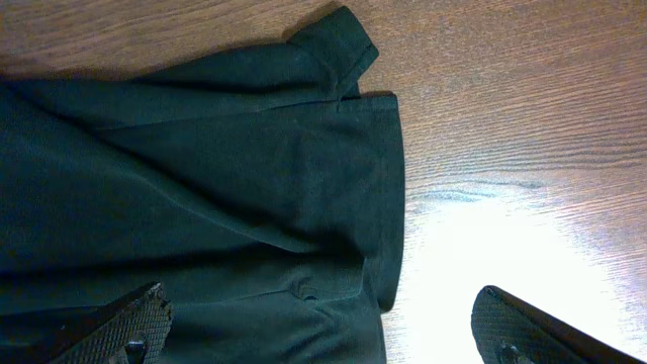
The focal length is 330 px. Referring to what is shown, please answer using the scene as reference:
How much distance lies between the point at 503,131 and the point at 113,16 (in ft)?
0.987

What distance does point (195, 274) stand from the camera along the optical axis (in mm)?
268

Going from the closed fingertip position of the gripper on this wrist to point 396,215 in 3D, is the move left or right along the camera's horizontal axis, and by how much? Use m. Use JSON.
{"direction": "right", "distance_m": 0.061}

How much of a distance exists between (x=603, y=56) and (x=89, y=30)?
0.374 metres

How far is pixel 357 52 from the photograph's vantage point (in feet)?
0.765

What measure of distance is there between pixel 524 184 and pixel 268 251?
0.209m

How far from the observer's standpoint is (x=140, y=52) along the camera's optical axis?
0.241m

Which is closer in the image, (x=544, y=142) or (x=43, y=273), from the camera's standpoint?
(x=544, y=142)

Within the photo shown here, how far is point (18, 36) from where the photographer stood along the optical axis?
0.241 m

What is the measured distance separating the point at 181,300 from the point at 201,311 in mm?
20

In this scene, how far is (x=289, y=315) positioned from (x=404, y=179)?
14.9 cm

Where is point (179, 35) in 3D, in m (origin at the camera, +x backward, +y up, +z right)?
(-0.238, 0.106, -0.103)

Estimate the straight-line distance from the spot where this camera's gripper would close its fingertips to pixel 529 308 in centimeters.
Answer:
5.2

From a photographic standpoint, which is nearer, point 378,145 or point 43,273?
point 378,145

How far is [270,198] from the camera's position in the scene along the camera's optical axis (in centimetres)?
26.0

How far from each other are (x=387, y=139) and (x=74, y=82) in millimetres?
238

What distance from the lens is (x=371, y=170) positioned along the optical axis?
0.254 m

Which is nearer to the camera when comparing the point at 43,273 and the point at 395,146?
the point at 395,146

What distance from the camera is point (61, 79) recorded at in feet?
0.798

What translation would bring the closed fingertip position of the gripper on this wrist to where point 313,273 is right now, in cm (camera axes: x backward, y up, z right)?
(-16.8, -3.9, -0.5)

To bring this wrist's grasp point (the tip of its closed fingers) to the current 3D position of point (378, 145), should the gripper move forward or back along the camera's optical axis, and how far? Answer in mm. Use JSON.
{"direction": "forward", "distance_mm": 155}

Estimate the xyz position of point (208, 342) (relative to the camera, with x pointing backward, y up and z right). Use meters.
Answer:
(-0.282, -0.140, -0.097)

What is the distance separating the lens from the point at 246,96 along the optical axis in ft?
0.787

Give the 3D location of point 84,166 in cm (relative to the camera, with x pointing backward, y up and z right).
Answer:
(-25.3, 1.1, -18.4)

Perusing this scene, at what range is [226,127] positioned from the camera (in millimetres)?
249
